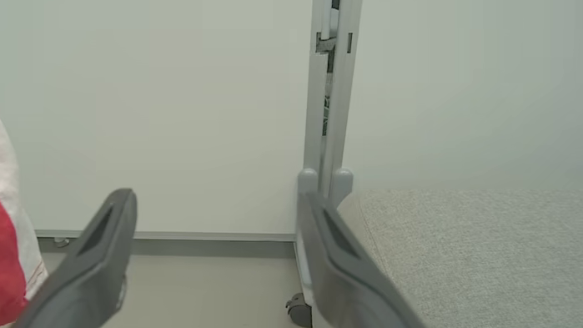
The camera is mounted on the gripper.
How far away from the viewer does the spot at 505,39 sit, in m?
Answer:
0.795
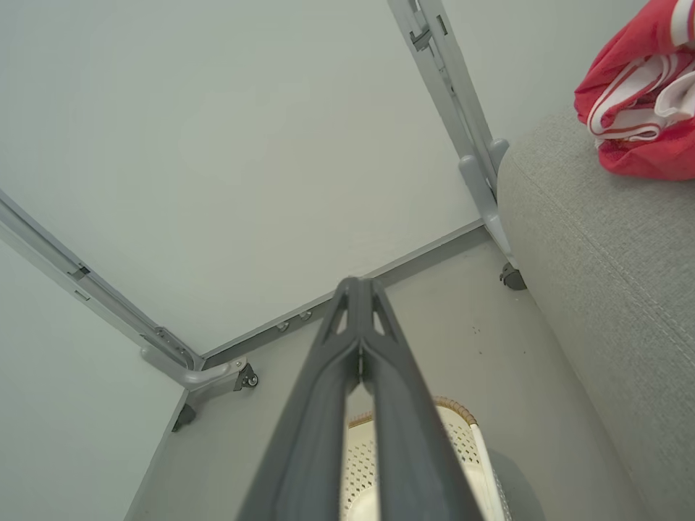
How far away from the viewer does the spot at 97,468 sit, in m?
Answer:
0.729
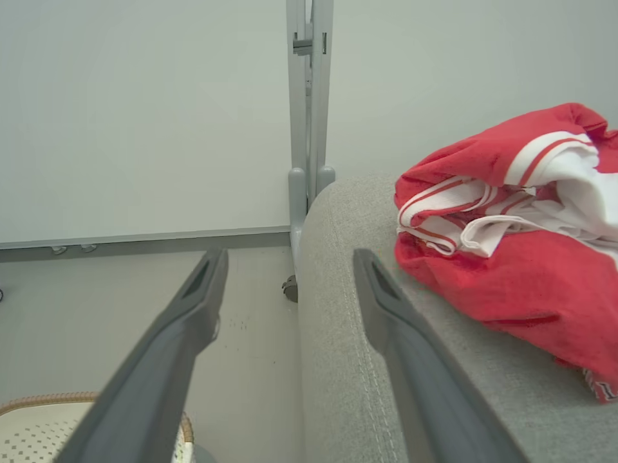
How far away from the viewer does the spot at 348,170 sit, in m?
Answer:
0.747
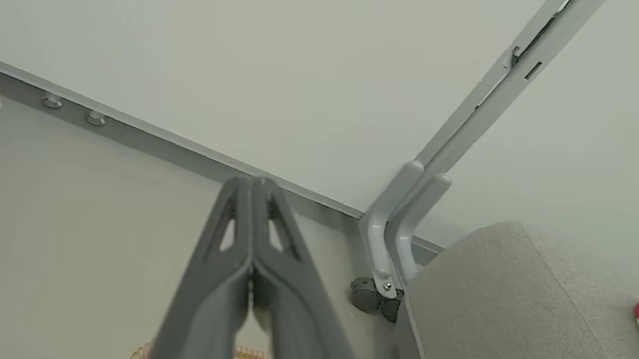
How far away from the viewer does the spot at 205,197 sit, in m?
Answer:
0.892
